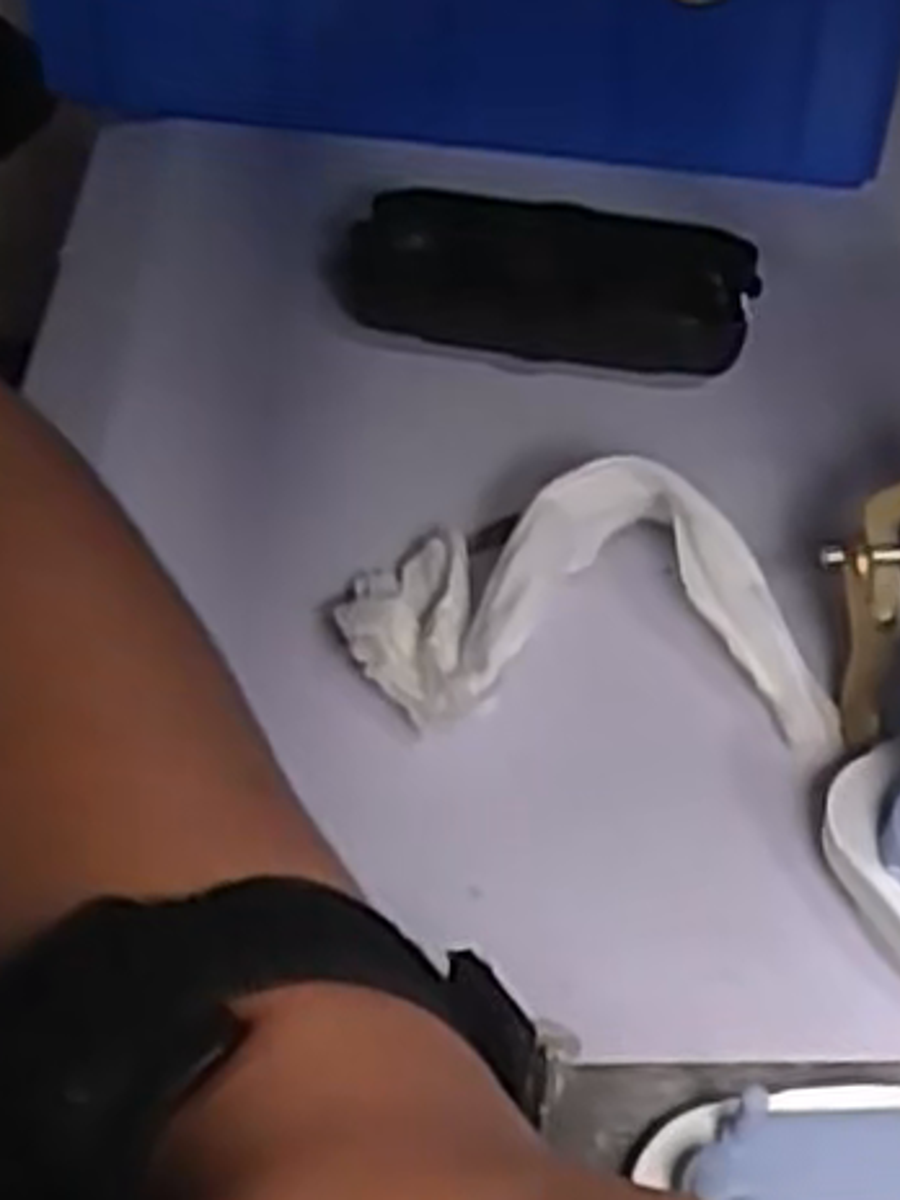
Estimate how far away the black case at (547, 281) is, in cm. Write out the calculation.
Opposite edges: (335, 257), (748, 308)
Actual size ≈ 12.1 cm
Size in pixels = √((748 − 335)² + (308 − 257)²) = 416 px
Focal length ≈ 1710 px
Depth = focal length × actual size / size in pixels = 1710 × 12.1 / 416 = 49.7 cm
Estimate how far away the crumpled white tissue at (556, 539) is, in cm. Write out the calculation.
Opposite edges: (332, 619), (805, 658)
Actual size ≈ 11.0 cm
Size in pixels = √((805 − 332)² + (658 − 619)²) = 475 px
Depth = focal length × actual size / size in pixels = 1710 × 11.0 / 475 = 39.6 cm
